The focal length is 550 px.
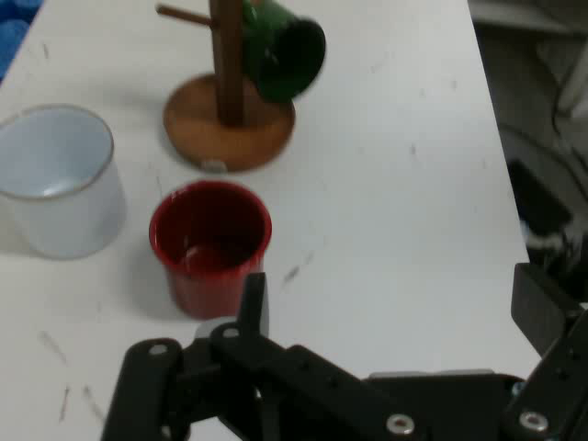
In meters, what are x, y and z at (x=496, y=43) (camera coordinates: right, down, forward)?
(0.572, -0.500, 1.590)

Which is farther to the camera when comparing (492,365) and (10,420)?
(492,365)

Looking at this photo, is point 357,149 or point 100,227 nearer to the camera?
point 100,227

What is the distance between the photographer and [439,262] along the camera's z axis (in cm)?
55.7

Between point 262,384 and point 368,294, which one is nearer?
point 262,384

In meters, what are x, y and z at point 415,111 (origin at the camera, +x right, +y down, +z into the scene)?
(0.148, -0.132, 0.680)

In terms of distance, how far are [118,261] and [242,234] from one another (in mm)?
120

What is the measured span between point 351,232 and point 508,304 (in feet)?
0.539

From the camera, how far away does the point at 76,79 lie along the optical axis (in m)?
0.662

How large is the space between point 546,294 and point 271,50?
43.4 cm

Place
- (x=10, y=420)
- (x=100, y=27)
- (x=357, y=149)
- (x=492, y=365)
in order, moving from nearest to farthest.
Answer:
(x=10, y=420)
(x=492, y=365)
(x=357, y=149)
(x=100, y=27)

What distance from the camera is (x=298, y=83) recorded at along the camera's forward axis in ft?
1.938

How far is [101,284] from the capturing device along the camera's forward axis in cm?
50.9

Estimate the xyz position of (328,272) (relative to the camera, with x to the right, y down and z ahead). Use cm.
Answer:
(3.3, 5.1, 53.8)

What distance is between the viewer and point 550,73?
1.534 m

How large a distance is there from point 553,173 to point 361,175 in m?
0.883

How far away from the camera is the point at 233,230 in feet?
1.694

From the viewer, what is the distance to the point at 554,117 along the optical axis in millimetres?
1425

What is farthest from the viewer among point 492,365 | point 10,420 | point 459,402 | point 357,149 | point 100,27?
point 100,27

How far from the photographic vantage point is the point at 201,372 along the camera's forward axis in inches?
5.08

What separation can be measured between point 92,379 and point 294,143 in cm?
32.4

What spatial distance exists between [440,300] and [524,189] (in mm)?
848

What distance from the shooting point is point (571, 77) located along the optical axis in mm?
1359
